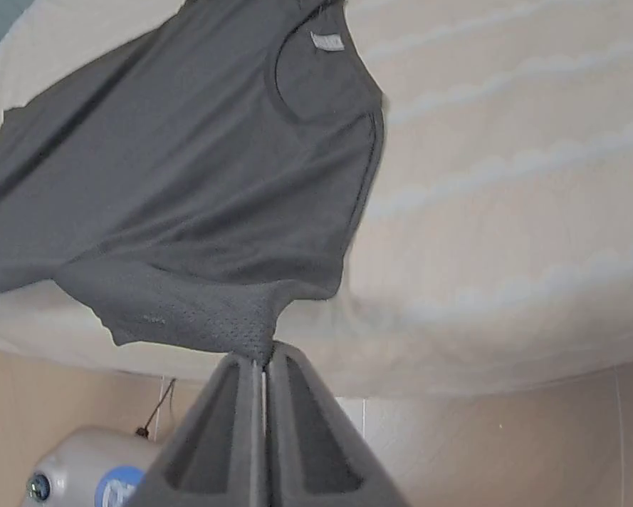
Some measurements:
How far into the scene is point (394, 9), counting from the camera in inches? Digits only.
12.3
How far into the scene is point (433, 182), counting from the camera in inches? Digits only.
9.7
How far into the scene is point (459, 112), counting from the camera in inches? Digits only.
10.1
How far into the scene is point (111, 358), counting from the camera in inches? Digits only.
13.5
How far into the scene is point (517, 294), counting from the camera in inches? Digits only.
8.4
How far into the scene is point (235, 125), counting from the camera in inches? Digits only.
11.9
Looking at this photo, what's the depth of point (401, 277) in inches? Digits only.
9.2
